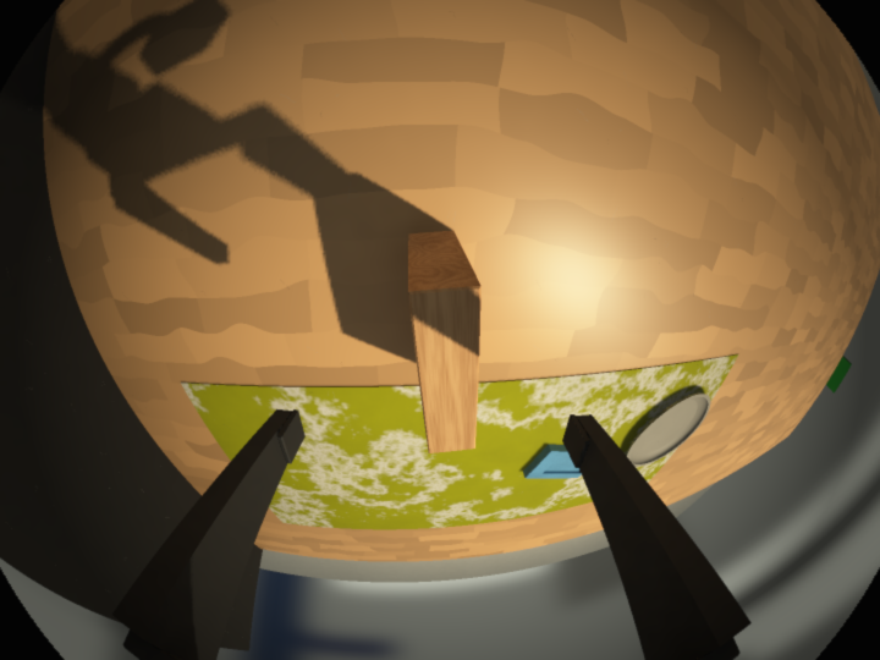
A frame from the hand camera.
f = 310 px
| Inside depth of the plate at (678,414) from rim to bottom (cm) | 0.9 centimeters |
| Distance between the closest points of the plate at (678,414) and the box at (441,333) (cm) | 24.9 centimeters |
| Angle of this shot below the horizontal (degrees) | 56 deg |
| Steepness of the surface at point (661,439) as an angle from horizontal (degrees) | 1 deg |
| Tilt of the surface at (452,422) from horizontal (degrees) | 0 deg |
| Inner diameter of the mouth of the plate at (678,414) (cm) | 13.0 centimeters |
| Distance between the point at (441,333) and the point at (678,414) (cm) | 37.3 centimeters |
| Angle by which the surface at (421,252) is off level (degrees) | 90 deg |
